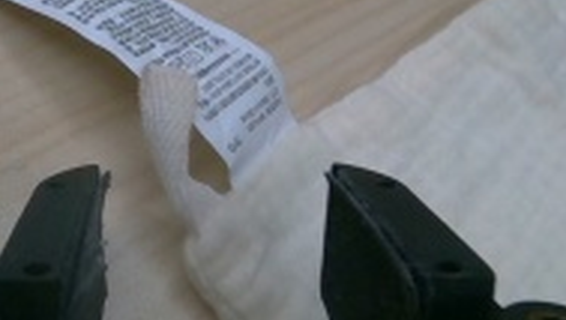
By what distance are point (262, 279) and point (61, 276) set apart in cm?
6.7

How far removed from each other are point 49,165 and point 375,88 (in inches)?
3.42

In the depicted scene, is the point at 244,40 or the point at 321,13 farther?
the point at 321,13

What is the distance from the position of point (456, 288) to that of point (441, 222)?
14mm

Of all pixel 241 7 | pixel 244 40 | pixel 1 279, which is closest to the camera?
pixel 1 279

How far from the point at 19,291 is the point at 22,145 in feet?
0.22

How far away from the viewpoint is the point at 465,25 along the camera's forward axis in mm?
202

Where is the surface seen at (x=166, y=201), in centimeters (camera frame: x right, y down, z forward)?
(-2.4, 0.9, 13.1)

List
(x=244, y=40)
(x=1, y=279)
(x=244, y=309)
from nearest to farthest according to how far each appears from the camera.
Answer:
(x=1, y=279)
(x=244, y=309)
(x=244, y=40)

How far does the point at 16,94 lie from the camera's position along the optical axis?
0.426 ft

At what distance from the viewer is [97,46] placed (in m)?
0.14

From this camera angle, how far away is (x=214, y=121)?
5.24 inches

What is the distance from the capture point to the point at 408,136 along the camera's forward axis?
16.9cm

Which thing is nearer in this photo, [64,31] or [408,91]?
[64,31]

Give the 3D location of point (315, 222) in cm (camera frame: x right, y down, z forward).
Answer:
(0.6, 1.2, 13.1)

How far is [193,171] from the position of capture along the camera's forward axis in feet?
0.45

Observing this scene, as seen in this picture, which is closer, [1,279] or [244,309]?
[1,279]

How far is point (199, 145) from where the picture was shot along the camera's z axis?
0.14 meters

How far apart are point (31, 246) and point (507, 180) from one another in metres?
0.13

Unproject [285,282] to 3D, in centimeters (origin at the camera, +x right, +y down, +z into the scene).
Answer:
(0.0, 2.4, 13.1)

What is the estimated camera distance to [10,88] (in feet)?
0.43

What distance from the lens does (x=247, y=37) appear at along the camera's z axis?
166 mm

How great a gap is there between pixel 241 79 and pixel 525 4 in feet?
0.40
